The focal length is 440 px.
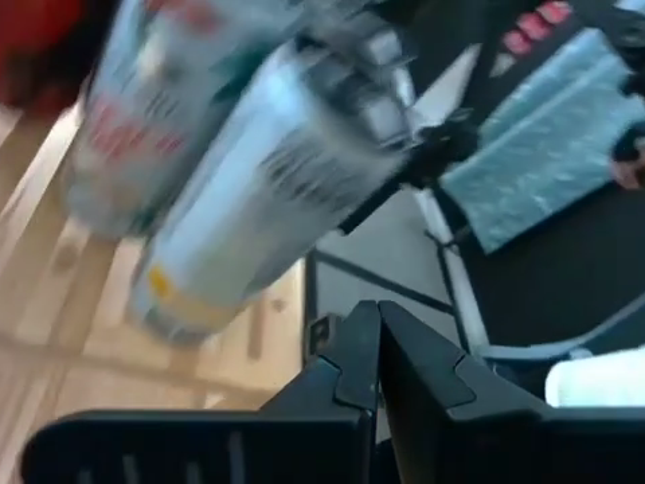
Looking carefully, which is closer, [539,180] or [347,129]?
[347,129]

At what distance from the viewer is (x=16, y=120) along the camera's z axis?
0.798 feet

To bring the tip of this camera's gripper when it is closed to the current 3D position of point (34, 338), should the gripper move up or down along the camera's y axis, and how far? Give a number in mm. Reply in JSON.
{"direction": "down", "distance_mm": 23}

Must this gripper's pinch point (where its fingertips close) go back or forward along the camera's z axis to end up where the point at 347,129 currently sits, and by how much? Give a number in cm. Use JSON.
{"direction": "forward", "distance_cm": 2.9}

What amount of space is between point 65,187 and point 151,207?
46 mm

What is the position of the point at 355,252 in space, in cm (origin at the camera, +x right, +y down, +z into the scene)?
(15.2, 4.6, 198.9)

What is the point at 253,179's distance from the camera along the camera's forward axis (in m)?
0.148

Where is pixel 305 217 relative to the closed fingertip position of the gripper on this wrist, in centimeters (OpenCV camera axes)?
(-2.0, -2.9, 4.5)

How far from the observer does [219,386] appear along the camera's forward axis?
242 mm

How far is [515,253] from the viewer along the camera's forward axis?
2023 millimetres

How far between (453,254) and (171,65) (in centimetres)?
237.8

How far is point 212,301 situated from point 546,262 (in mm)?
1972

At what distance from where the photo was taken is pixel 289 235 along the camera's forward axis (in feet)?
0.529

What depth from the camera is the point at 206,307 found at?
0.196 metres

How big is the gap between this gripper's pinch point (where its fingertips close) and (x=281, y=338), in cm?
18.2

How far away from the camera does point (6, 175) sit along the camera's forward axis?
230 mm

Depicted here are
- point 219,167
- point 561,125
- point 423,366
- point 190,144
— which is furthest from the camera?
point 561,125

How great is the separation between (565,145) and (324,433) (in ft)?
7.172

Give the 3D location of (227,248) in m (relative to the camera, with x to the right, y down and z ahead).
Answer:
(-0.036, 0.002, 0.169)

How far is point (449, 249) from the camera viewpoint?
7.964 feet

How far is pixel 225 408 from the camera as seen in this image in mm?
238

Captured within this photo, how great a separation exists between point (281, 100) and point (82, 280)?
156 mm

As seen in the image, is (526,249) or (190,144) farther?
(526,249)

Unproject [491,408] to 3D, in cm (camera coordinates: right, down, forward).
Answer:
(2.2, 2.1, 5.5)

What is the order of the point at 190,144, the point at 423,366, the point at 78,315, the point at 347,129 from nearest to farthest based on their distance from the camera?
1. the point at 423,366
2. the point at 347,129
3. the point at 190,144
4. the point at 78,315

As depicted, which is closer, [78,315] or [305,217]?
[305,217]

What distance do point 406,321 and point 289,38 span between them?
11.5cm
